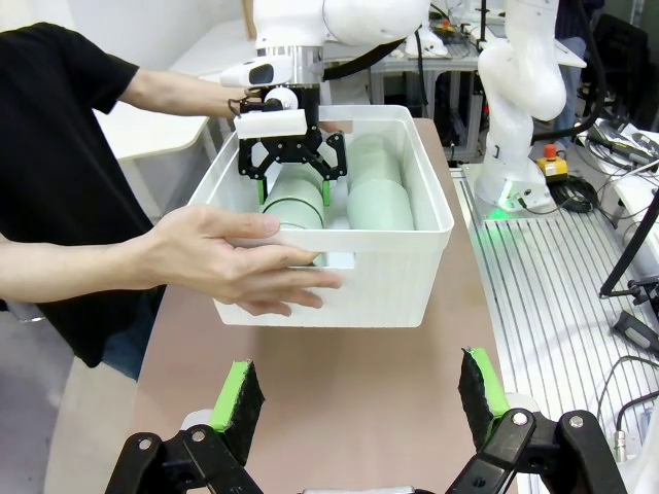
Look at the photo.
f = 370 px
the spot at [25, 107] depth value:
37.9 cm
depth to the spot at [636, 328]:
60.5 cm
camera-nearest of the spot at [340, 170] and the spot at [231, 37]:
the spot at [340, 170]
